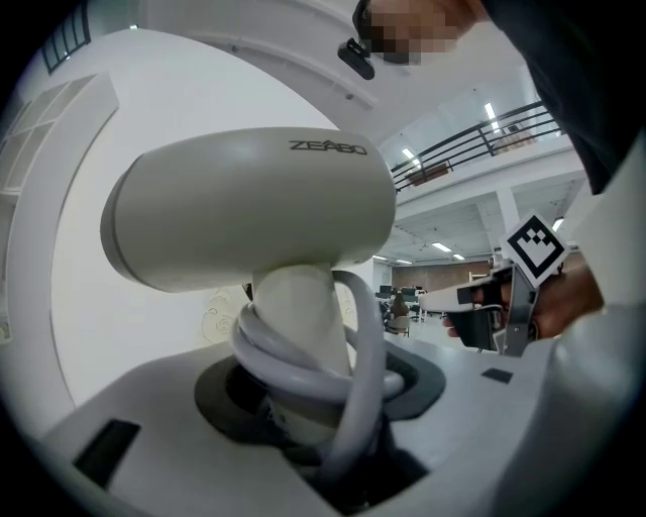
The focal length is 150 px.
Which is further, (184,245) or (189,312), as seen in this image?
(189,312)

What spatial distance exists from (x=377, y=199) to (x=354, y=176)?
0.058 ft

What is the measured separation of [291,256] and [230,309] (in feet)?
1.683

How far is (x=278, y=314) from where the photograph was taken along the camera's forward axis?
77mm

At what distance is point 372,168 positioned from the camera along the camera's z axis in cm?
7.7

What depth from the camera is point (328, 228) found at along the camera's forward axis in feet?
0.254

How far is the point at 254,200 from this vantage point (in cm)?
6.3

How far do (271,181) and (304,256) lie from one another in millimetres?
42

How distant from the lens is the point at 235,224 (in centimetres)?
6.4

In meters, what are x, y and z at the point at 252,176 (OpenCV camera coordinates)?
(-0.032, -0.037, 0.061)

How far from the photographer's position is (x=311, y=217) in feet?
0.238

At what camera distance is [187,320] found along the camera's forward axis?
0.383 m

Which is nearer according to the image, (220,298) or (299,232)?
(299,232)

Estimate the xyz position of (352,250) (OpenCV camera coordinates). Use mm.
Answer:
(19, -4, 92)

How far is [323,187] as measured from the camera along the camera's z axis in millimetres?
71

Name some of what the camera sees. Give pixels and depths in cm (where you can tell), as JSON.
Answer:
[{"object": "pale cord", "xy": [303, 369]}, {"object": "hair dryer", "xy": [252, 207], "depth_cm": 6.4}]

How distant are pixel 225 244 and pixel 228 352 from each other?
0.190 ft

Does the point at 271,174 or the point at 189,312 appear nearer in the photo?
the point at 271,174
